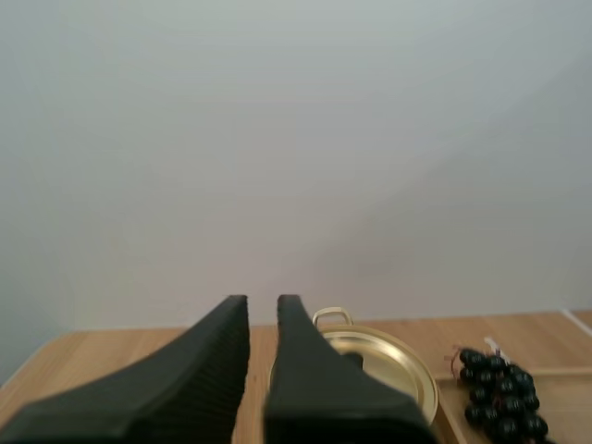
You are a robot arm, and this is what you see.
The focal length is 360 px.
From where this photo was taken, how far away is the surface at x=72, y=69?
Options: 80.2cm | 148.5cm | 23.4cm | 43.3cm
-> 43.3cm
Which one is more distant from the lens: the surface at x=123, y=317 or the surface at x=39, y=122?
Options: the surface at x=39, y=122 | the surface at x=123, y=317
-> the surface at x=123, y=317
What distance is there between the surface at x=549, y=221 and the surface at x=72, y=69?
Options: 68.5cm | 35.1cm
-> 68.5cm
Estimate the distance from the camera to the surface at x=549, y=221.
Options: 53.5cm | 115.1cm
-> 53.5cm
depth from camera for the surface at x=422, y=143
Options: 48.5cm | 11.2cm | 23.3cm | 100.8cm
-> 48.5cm
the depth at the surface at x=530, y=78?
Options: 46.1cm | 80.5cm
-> 46.1cm
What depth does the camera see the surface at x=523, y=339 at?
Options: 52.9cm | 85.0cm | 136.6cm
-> 52.9cm
